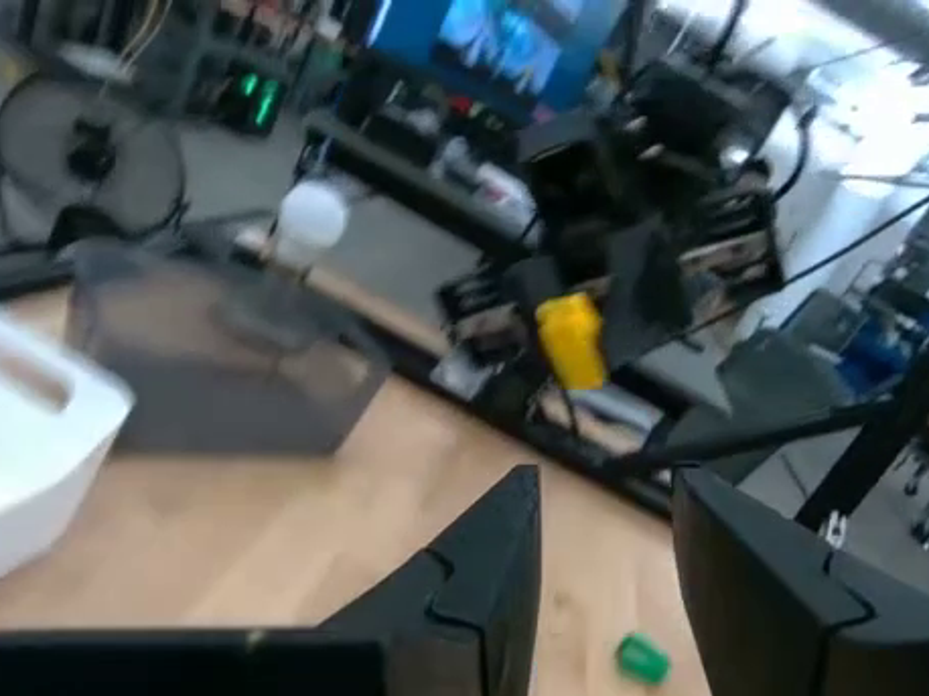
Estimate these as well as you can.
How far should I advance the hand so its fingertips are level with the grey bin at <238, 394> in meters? 0.293
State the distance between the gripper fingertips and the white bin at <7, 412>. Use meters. 0.361
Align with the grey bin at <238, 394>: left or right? left
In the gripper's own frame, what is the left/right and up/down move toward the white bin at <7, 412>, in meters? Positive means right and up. -0.285, -0.078
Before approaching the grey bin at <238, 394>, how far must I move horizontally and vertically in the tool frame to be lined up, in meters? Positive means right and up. -0.207, -0.102
